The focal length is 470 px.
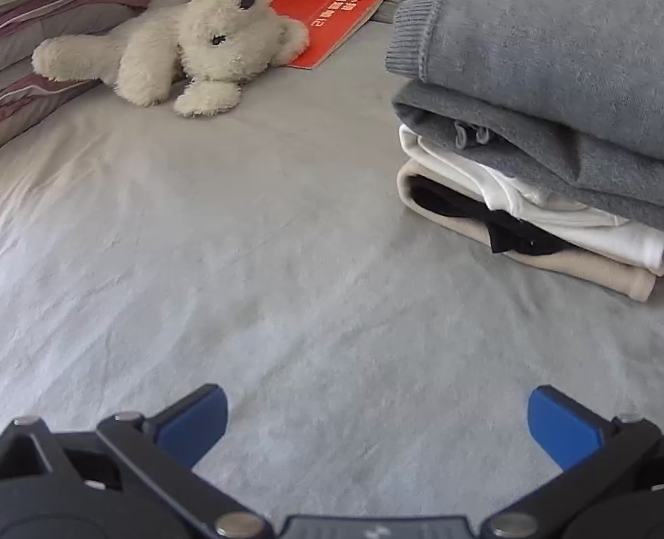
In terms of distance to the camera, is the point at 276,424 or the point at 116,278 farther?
the point at 116,278

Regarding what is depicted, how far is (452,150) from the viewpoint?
0.257 meters

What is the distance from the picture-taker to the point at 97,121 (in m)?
0.494

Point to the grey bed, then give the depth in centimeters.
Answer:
[256,276], 30.5 centimeters

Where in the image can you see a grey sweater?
[581, 44]

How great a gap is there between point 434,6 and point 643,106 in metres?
0.124

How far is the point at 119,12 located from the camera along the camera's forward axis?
0.569 meters

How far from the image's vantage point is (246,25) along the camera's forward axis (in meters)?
0.441

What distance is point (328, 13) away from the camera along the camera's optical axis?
0.528 m

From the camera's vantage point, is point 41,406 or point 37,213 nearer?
point 41,406

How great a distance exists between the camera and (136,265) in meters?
0.330

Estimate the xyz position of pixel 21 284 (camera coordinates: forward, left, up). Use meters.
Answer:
(0.341, 0.270, -0.011)

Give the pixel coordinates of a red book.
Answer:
(331, 25)

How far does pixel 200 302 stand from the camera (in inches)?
11.73

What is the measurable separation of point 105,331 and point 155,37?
0.355 m

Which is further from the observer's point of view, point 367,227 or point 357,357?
point 367,227

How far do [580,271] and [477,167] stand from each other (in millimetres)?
93

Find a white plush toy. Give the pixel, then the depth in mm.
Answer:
(194, 38), 439 mm

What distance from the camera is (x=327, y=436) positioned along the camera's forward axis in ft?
0.747

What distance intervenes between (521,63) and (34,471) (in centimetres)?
24.5

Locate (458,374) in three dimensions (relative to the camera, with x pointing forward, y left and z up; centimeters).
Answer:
(24.1, -6.7, -5.6)
